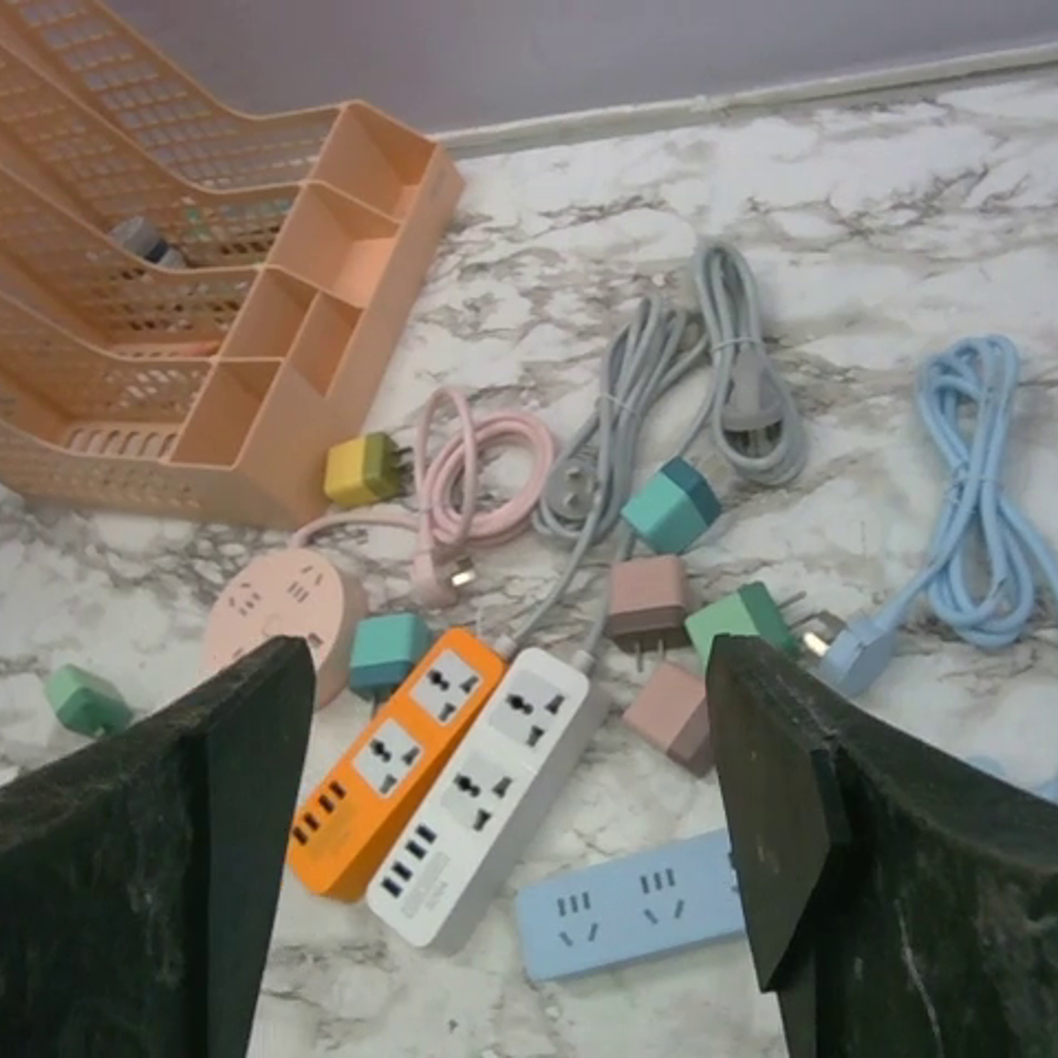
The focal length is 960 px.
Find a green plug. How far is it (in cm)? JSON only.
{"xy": [84, 699], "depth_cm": 62.1}
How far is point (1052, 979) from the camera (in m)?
0.056
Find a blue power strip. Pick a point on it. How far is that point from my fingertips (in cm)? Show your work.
Where the fingertips would meet: pixel (512, 653), depth ~ 14.9 cm
Blue power strip: pixel (642, 904), depth ~ 43.5 cm
Forward = object depth - fingertip depth = 43.5 - 14.9 = 28.6 cm
Right of the fingertips ~ 4.6 cm
Down from the fingertips ~ 15.0 cm
Distance = sqrt(forward**2 + right**2 + down**2) = sqrt(28.6**2 + 4.6**2 + 15.0**2) = 32.6 cm
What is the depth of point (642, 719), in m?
0.478
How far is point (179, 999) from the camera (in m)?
0.094
